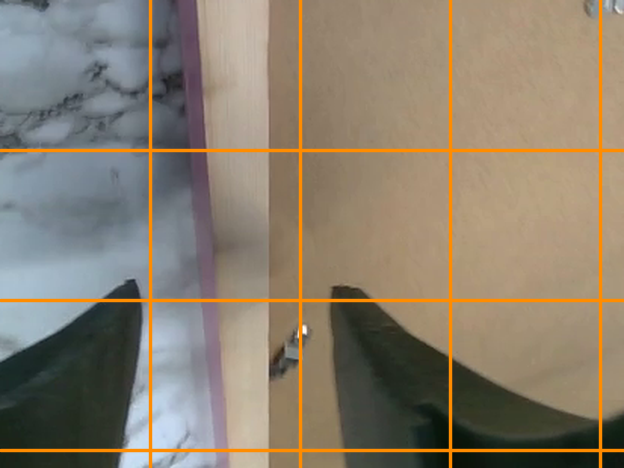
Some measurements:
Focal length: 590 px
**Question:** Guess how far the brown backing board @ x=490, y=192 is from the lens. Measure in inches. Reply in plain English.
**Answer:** Estimated at 7.6 in.

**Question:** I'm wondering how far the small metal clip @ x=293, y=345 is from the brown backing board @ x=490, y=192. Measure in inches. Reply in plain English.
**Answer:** The distance is about 3.2 in.

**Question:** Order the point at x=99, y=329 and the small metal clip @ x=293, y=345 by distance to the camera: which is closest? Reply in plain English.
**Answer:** The point at x=99, y=329 sits closer.

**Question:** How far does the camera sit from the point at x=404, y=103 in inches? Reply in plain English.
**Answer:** That's 6.2 in.

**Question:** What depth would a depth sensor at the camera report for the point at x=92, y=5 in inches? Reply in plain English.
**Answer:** Its depth is about 4.7 in.

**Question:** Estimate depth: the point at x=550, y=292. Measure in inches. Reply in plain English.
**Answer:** Depth: 9.5 in.

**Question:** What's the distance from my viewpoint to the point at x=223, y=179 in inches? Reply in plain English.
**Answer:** About 5.4 in.

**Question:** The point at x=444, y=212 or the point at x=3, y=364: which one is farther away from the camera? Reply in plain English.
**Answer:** The point at x=444, y=212, I'd say.

